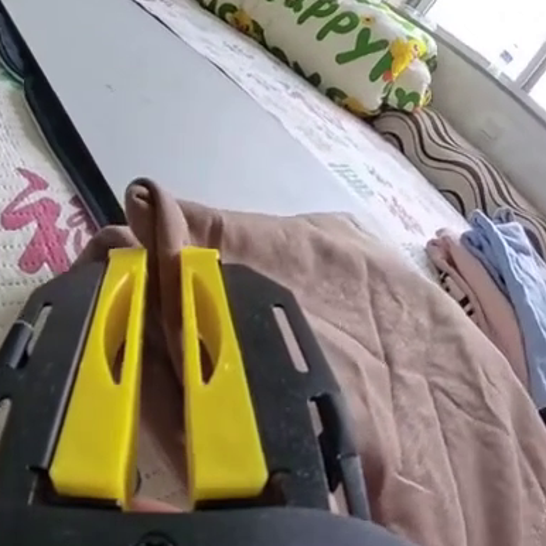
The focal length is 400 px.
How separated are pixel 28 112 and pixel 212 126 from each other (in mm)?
236

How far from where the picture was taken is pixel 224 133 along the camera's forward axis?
0.491 meters

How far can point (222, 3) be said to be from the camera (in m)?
1.403

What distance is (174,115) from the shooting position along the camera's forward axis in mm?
445

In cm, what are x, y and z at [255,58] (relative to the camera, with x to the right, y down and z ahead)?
(-2.8, -64.9, 111.3)

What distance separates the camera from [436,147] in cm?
148.6

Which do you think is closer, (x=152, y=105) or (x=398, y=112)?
(x=152, y=105)

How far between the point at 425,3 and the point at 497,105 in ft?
2.355

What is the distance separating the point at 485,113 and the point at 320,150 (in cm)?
133.8

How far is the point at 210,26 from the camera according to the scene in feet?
3.807

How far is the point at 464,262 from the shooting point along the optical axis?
697mm

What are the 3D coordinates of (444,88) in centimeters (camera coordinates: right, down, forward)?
(84.0, -81.6, 168.4)

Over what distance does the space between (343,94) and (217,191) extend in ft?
4.100

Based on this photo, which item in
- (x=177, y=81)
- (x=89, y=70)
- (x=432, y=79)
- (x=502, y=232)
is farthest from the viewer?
(x=432, y=79)

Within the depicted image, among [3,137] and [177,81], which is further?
[177,81]

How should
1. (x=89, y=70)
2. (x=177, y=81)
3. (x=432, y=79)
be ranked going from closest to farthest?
(x=89, y=70) → (x=177, y=81) → (x=432, y=79)

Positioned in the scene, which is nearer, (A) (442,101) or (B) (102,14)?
(B) (102,14)

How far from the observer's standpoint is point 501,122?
62.83 inches

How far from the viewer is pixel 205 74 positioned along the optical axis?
646mm

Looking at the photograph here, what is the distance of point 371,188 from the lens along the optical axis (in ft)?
2.581

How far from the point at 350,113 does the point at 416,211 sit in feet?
2.220

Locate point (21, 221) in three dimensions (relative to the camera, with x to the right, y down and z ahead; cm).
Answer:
(-16.5, -3.3, 22.6)

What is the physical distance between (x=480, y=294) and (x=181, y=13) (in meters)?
1.137
